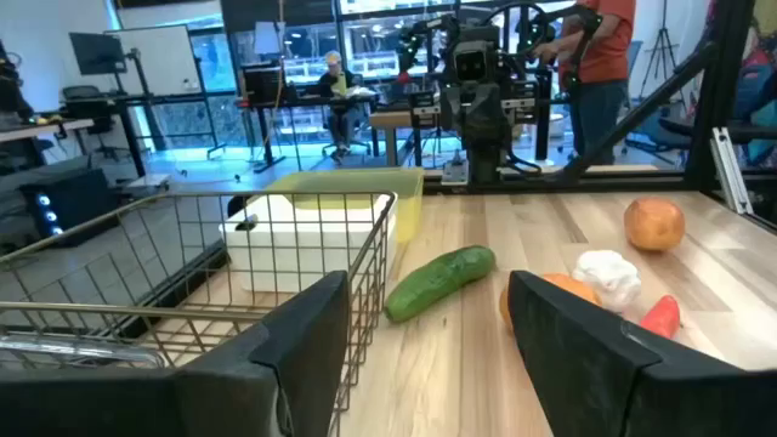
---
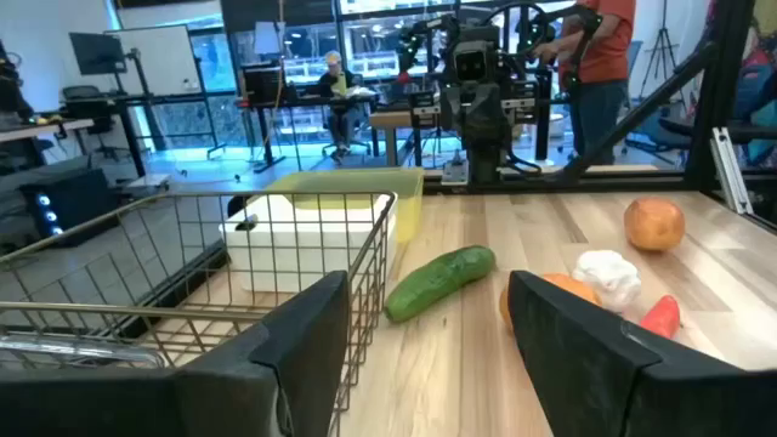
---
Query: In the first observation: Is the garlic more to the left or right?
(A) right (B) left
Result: A
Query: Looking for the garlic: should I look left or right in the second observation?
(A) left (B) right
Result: B
